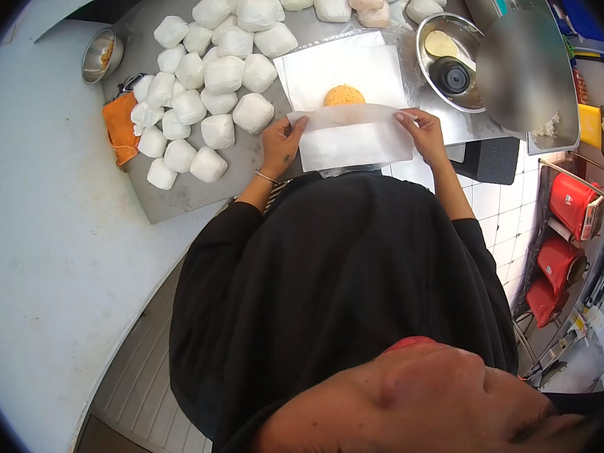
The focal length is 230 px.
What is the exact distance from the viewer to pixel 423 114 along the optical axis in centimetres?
35.2

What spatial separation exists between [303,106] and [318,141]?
0.284ft

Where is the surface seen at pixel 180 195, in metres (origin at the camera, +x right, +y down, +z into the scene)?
(-0.332, -0.085, 0.567)

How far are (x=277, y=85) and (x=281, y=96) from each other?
0.088 ft

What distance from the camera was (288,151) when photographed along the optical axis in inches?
16.48

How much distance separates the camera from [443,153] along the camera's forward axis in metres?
0.364

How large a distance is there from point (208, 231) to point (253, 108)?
0.260 metres

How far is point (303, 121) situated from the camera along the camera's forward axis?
1.339 feet

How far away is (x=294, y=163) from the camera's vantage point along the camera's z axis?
0.494m

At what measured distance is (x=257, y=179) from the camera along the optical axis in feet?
1.406

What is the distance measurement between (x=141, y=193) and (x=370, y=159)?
2.133ft

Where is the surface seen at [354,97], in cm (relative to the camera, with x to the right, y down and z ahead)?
(10.2, -25.4, 39.5)

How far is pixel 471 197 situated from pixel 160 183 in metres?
1.733

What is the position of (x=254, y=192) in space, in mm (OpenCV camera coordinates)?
(-87, -63, 418)

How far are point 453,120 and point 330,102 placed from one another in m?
0.317

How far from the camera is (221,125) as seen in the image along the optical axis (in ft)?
1.460

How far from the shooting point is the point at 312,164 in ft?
1.628

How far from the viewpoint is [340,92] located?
397 mm
